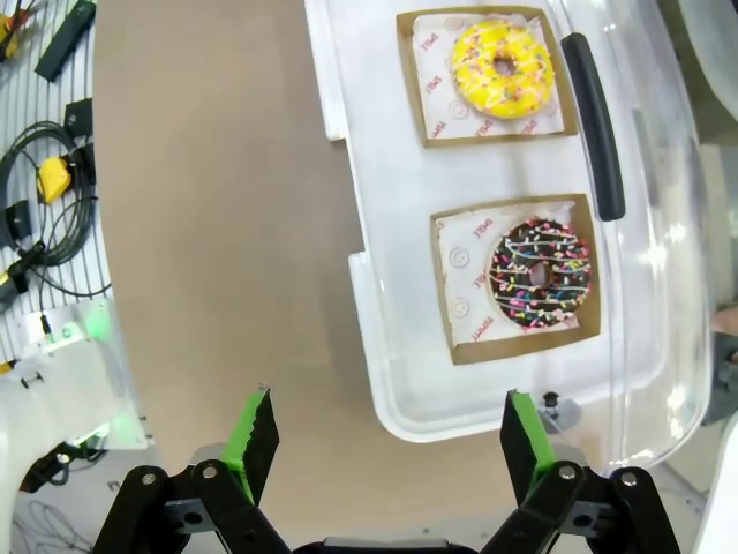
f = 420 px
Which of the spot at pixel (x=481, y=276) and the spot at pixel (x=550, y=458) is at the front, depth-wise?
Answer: the spot at pixel (x=550, y=458)
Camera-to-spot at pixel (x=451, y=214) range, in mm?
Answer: 346 mm
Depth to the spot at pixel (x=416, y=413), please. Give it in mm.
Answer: 374 mm
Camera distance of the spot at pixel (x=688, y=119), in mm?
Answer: 206 mm
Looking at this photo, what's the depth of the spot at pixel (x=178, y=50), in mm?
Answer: 352 mm
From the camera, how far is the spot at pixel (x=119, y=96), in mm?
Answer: 359 mm
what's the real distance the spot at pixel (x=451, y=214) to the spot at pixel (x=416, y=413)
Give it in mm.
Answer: 182 mm
